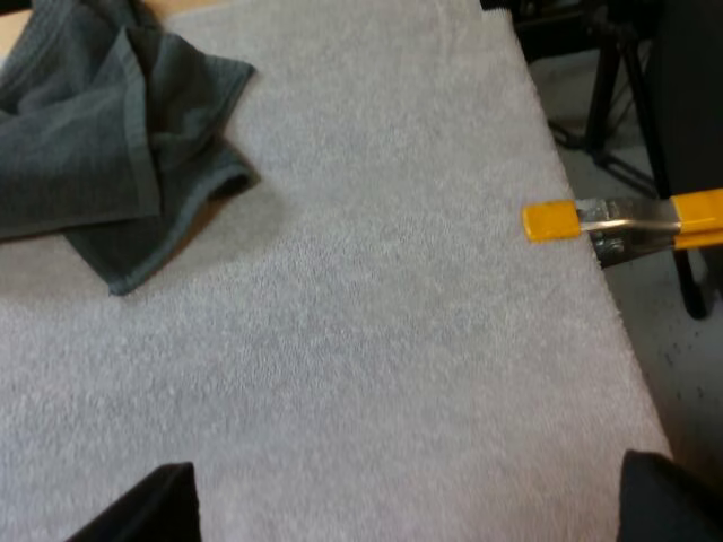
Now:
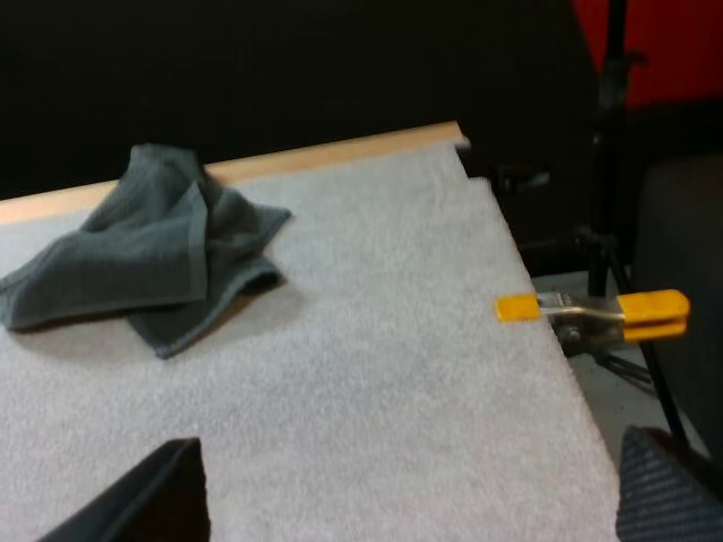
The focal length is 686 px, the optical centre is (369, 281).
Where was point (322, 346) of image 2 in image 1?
[313, 277]
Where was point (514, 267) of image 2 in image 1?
[548, 157]
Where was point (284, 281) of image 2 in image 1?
[256, 179]
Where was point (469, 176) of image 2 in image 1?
[484, 6]
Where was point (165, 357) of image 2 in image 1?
[121, 293]
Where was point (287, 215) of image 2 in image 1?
[250, 71]
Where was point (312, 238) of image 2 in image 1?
[286, 110]
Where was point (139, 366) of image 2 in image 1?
[92, 304]
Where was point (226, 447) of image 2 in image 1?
[212, 420]
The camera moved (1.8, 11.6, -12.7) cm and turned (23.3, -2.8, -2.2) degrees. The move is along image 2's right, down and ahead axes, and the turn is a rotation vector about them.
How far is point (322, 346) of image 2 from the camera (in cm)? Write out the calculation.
Match in image 1: (313, 277)
Lens distortion: small
With the camera's turn undone = (313, 277) rotated by (-23.3, 2.8, 2.2) degrees = (338, 569)
Shift in y = 569 - 346 = 223 px
Pixels from centre = 569 - 281 = 288 px
Depth = (focal length · move down - pixels from centre · move ahead) / shift = (686 · 11.6 - 288 · (-12.7)) / 223 = (7957.6 - (-3657.6)) / 223 = 11615.2 / 223 = 52.1 cm
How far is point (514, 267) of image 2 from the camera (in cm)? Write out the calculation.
Match in image 1: (548, 157)
Lens distortion: small
With the camera's turn undone = (548, 157) rotated by (-23.3, 2.8, 2.2) degrees = (586, 448)
Shift in y = 448 - 267 = 181 px
Pixels from centre = 448 - 281 = 167 px
Depth = (focal length · move down - pixels from centre · move ahead) / shift = (686 · 11.6 - 167 · (-12.7)) / 181 = (7957.6 - (-2120.9)) / 181 = 10078.5 / 181 = 55.7 cm
